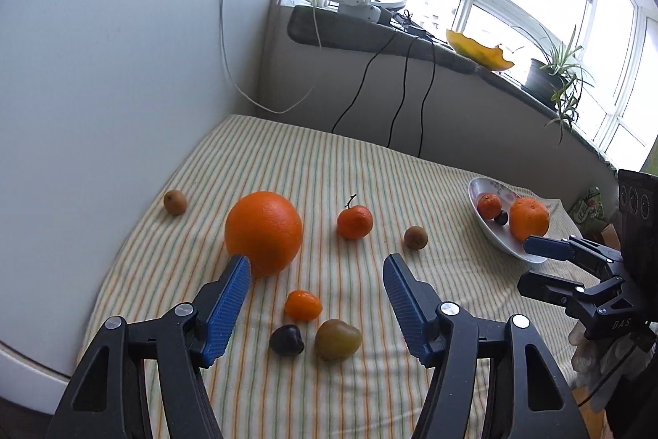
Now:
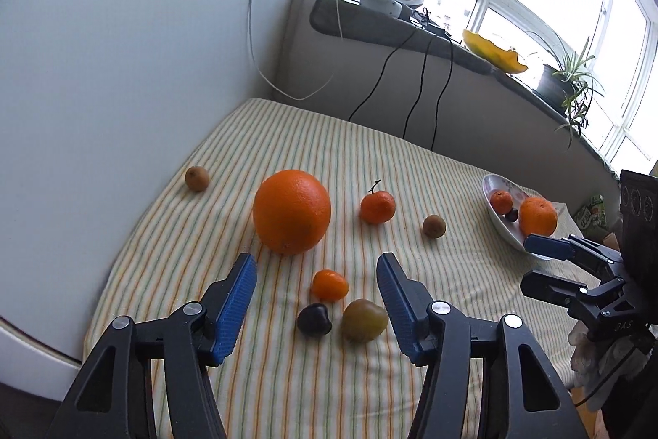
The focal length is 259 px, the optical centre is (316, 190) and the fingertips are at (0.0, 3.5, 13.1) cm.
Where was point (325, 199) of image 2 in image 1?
[294, 221]
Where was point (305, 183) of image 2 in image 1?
[272, 206]
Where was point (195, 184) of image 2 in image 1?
[173, 209]
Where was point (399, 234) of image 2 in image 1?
[379, 248]
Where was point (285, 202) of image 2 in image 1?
[254, 225]
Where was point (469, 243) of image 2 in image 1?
[455, 251]
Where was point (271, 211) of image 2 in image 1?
[241, 234]
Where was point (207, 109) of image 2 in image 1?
[183, 131]
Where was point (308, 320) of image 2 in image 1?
[281, 341]
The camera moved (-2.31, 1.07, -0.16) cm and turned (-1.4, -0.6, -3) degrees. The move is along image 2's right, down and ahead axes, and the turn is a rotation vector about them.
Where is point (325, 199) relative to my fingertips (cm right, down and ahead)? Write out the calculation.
Match in image 1: (294, 221)
Lens distortion: small
With the camera's turn undone = (294, 221) rotated by (1.4, 0.6, 3) degrees = (295, 213)
Parallax in x = 295 - 325 = -30 px
Pixels from centre = 295 - 316 = -21 px
Depth = (focal length · move right - pixels from centre · move ahead) / parallax = (259 · (-2.31) - (-21) · (-0.16)) / (-30) = (-598.29 - 3.36) / (-30) = -601.65 / (-30) = 20.1 cm
Right of the camera = (x - centre x) · depth / focal length = (325 - 316) · 20.1 / 259 = 0.7 cm
Down from the camera = (y - centre y) · depth / focal length = (199 - 190) · 20.1 / 259 = 0.7 cm
Offset = (right, down, depth) - fingertips = (0.7, 0.7, 20.1) - (0.0, 3.5, 13.1) = (0.7, -2.8, 7.0) cm
Between the fingers? no
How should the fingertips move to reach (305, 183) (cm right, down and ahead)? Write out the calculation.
Match in image 1: (272, 206)
Lens distortion: small
With the camera's turn undone = (272, 206) rotated by (1.4, 0.6, 3) degrees = (274, 197)
Parallax in x = 274 - 305 = -31 px
Pixels from centre = 274 - 316 = -42 px
Depth = (focal length · move right - pixels from centre · move ahead) / parallax = (259 · (-2.31) - (-42) · (-0.16)) / (-31) = (-598.29 - 6.72) / (-31) = -605.01 / (-31) = 19.5 cm
Right of the camera = (x - centre x) · depth / focal length = (305 - 316) · 19.5 / 259 = -0.8 cm
Down from the camera = (y - centre y) · depth / focal length = (183 - 190) · 19.5 / 259 = -0.5 cm
Offset = (right, down, depth) - fingertips = (-0.8, -0.5, 19.5) - (0.0, 3.5, 13.1) = (-0.8, -4.0, 6.4) cm
Between the fingers? no
